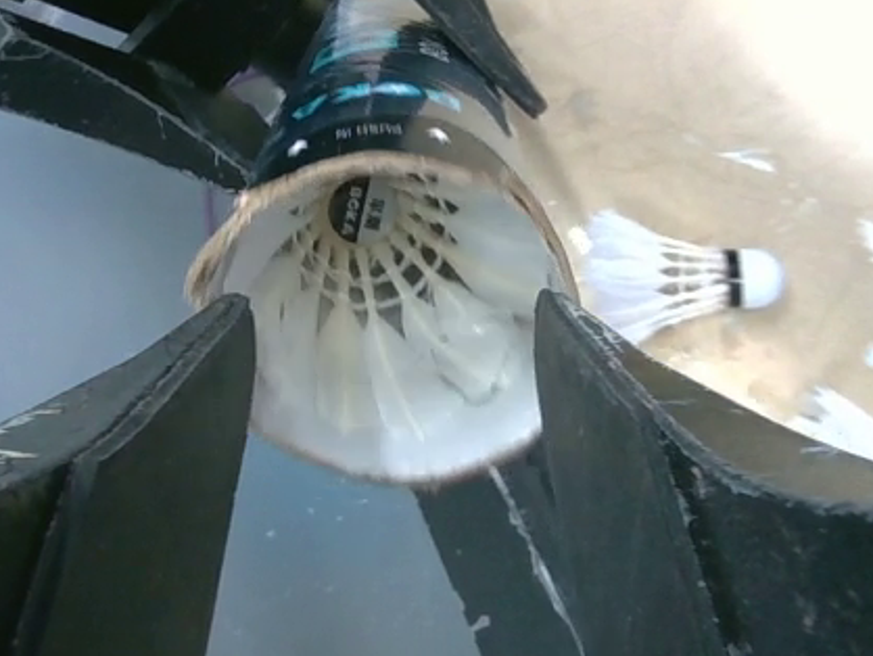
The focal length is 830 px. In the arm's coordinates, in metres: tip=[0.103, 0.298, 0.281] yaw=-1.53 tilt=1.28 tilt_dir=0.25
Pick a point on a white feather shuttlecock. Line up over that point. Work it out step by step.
White feather shuttlecock: pixel (391, 326)
Where the gripper would land: (450, 328)
Error right in the image ~ -0.012 m
Error up in the image ~ 0.001 m
Image right, in the arm's axes = (cos(yaw), sin(yaw)) = (cos(-1.53), sin(-1.53)) = (0.041, -0.999)
Image up, in the arm's axes = (-sin(yaw), cos(yaw)) = (0.999, 0.041)
Move = error right * image right + error up * image up = -0.012 * (0.041, -0.999) + 0.001 * (0.999, 0.041) = (0.001, 0.012) m
Goal = tip + move = (0.103, 0.298) + (0.001, 0.012) = (0.104, 0.310) m
Distance to move = sqrt(0.001**2 + 0.012**2) = 0.012 m
Already lined up (within 0.02 m)? 0.012 < 0.02, so yes
